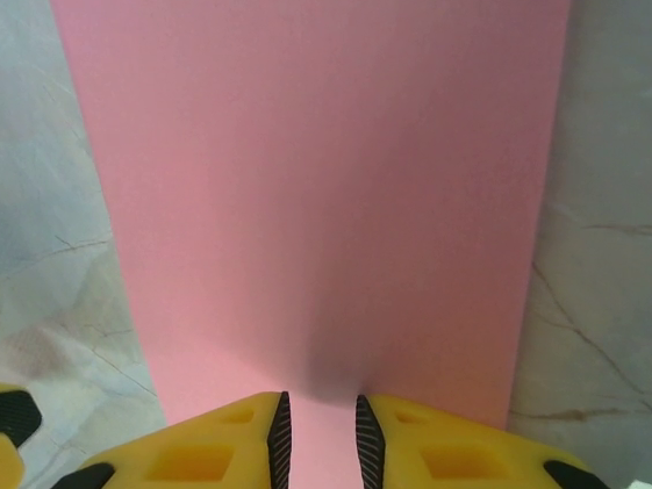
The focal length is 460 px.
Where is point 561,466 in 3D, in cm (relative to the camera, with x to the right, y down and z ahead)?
(3.2, 3.0, 6.1)

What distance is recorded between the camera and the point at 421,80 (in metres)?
0.060

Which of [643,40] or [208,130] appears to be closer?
[643,40]

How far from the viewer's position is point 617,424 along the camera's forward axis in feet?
0.218

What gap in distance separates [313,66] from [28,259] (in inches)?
4.98

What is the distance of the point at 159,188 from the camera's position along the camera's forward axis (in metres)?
0.097

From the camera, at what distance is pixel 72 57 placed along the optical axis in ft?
0.311

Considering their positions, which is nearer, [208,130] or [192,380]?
[208,130]

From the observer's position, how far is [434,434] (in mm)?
71

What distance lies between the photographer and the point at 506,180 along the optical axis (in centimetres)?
6.0

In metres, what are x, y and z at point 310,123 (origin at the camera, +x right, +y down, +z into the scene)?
(-0.002, -0.019, 0.072)

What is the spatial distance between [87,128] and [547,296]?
0.325 feet

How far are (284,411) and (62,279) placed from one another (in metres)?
0.093

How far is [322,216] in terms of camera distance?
0.255ft

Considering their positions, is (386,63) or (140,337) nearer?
(386,63)

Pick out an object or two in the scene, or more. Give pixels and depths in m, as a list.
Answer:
- paper (326, 172): 0.074 m

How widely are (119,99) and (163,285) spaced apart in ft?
0.144

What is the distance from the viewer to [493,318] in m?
0.069
